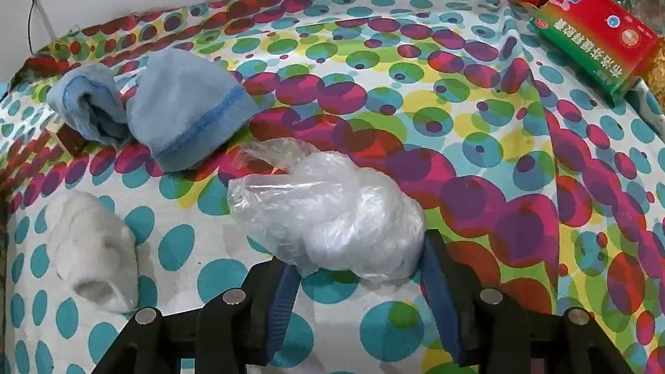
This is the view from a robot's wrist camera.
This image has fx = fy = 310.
Which side of the frame should the arm head for if it wants to avoid the red-green medicine box located at (606,39): right or left? left
Would turning the camera to the right make the red-green medicine box located at (606,39) drift toward the edge of the frame? no
